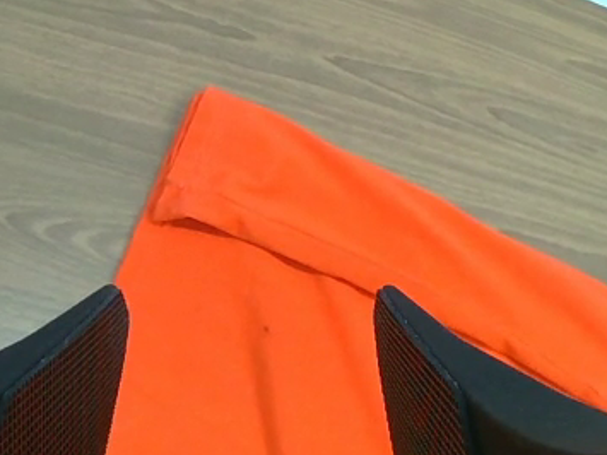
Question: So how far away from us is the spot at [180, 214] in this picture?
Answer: approximately 372mm

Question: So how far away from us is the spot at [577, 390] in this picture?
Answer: approximately 413mm

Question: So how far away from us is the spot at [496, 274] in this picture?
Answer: approximately 426mm

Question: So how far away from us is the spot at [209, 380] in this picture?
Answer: approximately 356mm

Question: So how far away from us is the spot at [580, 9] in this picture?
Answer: approximately 544mm

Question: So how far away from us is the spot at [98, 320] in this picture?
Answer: approximately 125mm

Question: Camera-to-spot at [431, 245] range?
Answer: approximately 418mm

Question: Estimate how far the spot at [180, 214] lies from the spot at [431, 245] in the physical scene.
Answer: approximately 156mm

